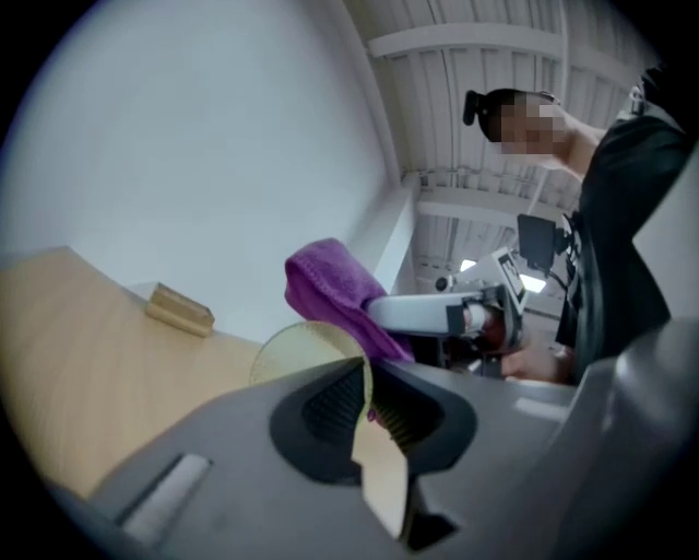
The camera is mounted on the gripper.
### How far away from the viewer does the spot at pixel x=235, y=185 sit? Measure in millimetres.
Its depth is about 513 millimetres.

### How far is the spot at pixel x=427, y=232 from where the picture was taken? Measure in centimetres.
Close to 246.6 centimetres.

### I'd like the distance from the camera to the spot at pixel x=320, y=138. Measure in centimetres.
It's 75.8 centimetres away.

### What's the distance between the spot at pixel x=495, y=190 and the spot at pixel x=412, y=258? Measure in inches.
Roughly 71.0 inches in a straight line.

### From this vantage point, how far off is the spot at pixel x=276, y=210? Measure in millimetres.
It's about 704 millimetres away.

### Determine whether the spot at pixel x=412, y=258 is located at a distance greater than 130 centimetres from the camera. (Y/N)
Y

